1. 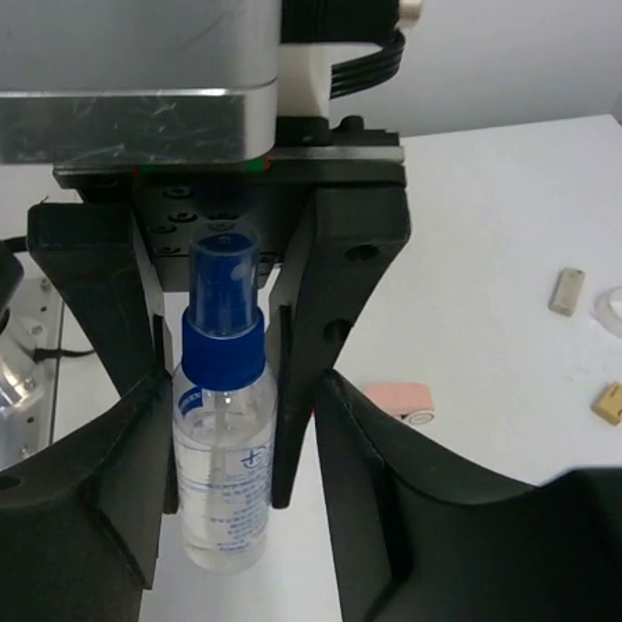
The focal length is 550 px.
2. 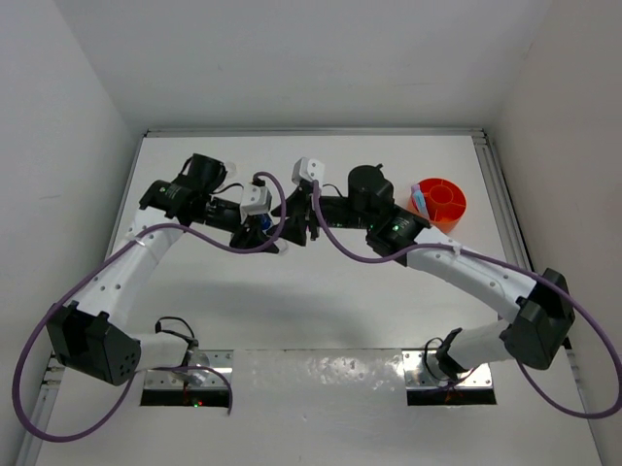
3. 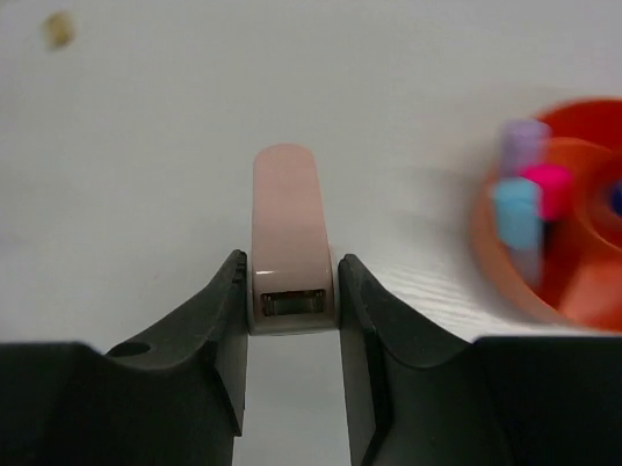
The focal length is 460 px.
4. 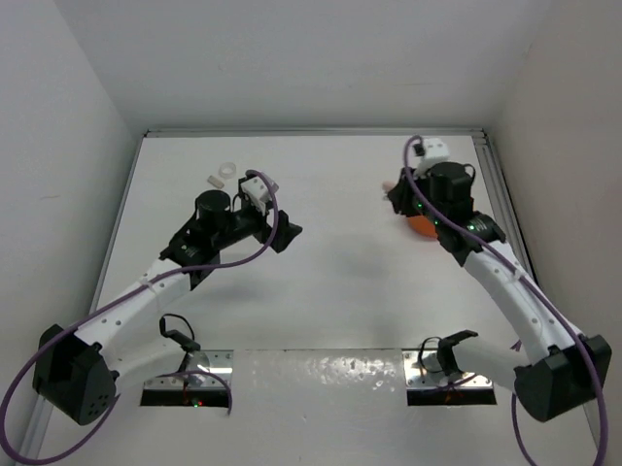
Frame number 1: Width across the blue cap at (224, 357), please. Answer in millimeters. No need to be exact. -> 17 mm.
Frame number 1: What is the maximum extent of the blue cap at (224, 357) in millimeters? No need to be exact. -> 42 mm.
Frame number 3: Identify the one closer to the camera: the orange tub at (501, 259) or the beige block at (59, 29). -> The orange tub.
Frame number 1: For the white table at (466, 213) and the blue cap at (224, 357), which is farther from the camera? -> The white table.
